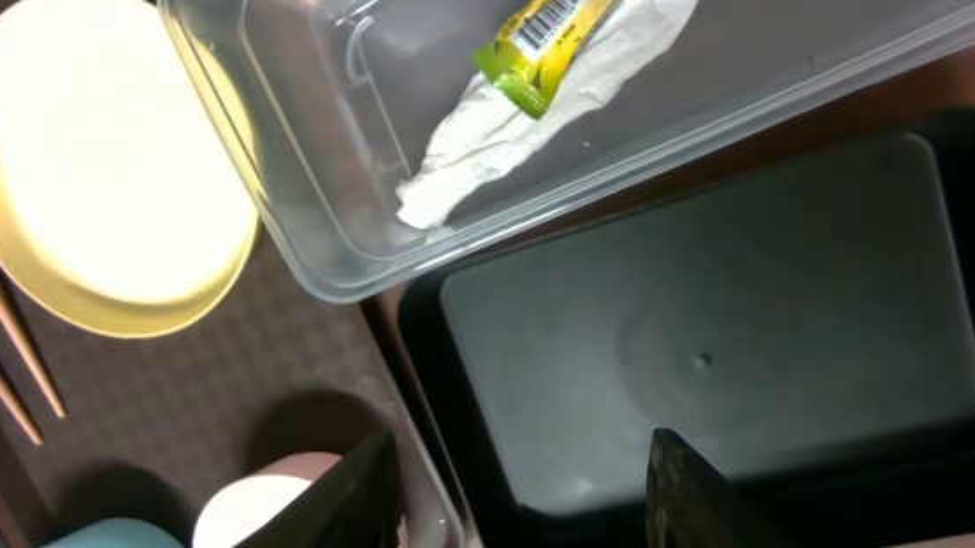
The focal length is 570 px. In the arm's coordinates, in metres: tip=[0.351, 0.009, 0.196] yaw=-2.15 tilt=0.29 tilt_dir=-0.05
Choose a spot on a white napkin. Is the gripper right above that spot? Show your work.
White napkin: at (489, 136)
Spot straight below the gripper: (578, 268)
Error right in the picture ≈ -0.042 m
Error up in the picture ≈ 0.066 m
Picture right, in the arm's axes = (cos(yaw), sin(yaw)) = (cos(-2.15), sin(-2.15)) = (-0.547, -0.837)
Picture up, in the arm's axes = (-sin(yaw), cos(yaw)) = (0.837, -0.547)
Move = error right × picture right + error up × picture up = -0.042 × (-0.547, -0.837) + 0.066 × (0.837, -0.547) = (0.078, -0.001) m
Goal = tip + move = (0.351, 0.009) + (0.078, -0.001) = (0.429, 0.008) m
Distance to move = √(0.078² + (-0.001)²) = 0.078 m
Lined up (within 0.02 m)? 0.078 ≥ 0.02, so no
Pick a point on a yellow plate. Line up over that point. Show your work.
Yellow plate: at (113, 211)
Spot straight below the gripper: (578, 268)
Error right in the picture ≈ -0.268 m
Error up in the picture ≈ 0.026 m
Picture right, in the arm's axes = (cos(yaw), sin(yaw)) = (cos(-2.15), sin(-2.15)) = (-0.547, -0.837)
Picture up, in the arm's axes = (-sin(yaw), cos(yaw)) = (0.837, -0.547)
Move = error right × picture right + error up × picture up = -0.268 × (-0.547, -0.837) + 0.026 × (0.837, -0.547) = (0.168, 0.210) m
Goal = tip + move = (0.351, 0.009) + (0.168, 0.210) = (0.519, 0.219) m
Distance to move = √(0.168² + 0.210²) = 0.269 m
Already lined up (within 0.02 m)? 0.269 ≥ 0.02, so no
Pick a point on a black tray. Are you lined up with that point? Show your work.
Black tray: at (800, 315)
Spot straight below the gripper: (578, 268)
Error right in the picture ≈ 0.110 m
Error up in the picture ≈ -0.019 m
Picture right, in the arm's axes = (cos(yaw), sin(yaw)) = (cos(-2.15), sin(-2.15)) = (-0.547, -0.837)
Picture up, in the arm's axes = (-sin(yaw), cos(yaw)) = (0.837, -0.547)
Move = error right × picture right + error up × picture up = 0.110 × (-0.547, -0.837) + (-0.019) × (0.837, -0.547) = (-0.076, -0.082) m
Goal = tip + move = (0.351, 0.009) + (-0.076, -0.082) = (0.275, -0.073) m
Distance to move = √((-0.076)² + (-0.082)²) = 0.112 m
Lined up (within 0.02 m)? 0.112 ≥ 0.02, so no
